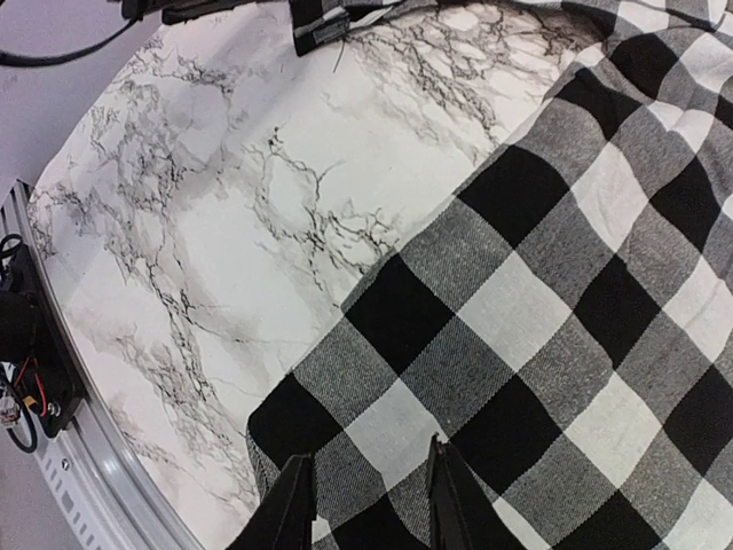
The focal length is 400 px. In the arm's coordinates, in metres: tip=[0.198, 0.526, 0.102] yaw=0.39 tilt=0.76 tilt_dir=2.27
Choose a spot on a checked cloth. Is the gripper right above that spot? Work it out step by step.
Checked cloth: pixel (545, 329)
Going straight down, the gripper lands at: (408, 430)
Gap right in the picture: about 0.062 m
Gap up in the picture: about 0.041 m
Picture right, in the arm's axes = (cos(yaw), sin(yaw)) = (cos(0.39), sin(0.39)) = (0.925, 0.380)
Picture up, in the arm's axes = (-sin(yaw), cos(yaw)) = (-0.380, 0.925)
Move = gap right * picture right + gap up * picture up = 0.062 * (0.925, 0.380) + 0.041 * (-0.380, 0.925) = (0.042, 0.061) m
Goal = tip + move = (0.198, 0.526) + (0.042, 0.061) = (0.240, 0.587) m
Distance to move = sqrt(0.042^2 + 0.061^2) = 0.074 m
Lined up (within 0.02 m)? 0.074 >= 0.02, so no
